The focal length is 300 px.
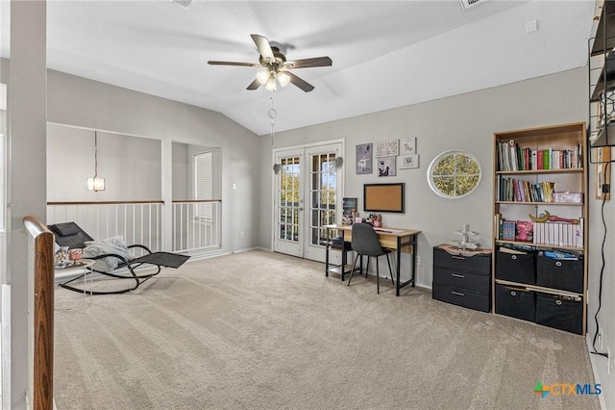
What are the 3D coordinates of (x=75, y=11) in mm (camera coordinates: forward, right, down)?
(2699, -2073, -1729)

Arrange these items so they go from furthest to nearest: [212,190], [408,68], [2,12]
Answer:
1. [212,190]
2. [408,68]
3. [2,12]

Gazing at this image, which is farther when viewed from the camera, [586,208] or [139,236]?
[139,236]

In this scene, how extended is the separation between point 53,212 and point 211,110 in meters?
3.18

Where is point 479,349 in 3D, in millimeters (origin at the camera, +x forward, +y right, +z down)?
(2439, 1384, 1167)

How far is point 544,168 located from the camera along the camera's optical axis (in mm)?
2990

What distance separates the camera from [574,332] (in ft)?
8.87

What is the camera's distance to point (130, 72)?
4.01 metres

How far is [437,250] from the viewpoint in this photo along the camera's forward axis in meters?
3.53

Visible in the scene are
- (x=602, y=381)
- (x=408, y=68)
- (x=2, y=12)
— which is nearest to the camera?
(x=602, y=381)

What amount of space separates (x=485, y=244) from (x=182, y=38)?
4047 millimetres

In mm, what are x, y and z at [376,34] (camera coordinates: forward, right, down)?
(3031, 689, -1711)

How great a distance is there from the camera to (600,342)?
2160 millimetres

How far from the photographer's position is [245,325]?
112 inches

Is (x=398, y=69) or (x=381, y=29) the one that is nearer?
(x=381, y=29)

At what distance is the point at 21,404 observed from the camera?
142cm

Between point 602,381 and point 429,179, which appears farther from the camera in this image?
point 429,179

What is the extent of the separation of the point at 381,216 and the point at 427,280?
1.10 meters

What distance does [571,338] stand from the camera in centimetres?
264

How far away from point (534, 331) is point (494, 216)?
1136 millimetres

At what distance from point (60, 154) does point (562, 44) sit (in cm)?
735

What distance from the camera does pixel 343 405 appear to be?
1811 mm

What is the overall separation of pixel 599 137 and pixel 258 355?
2.42 meters
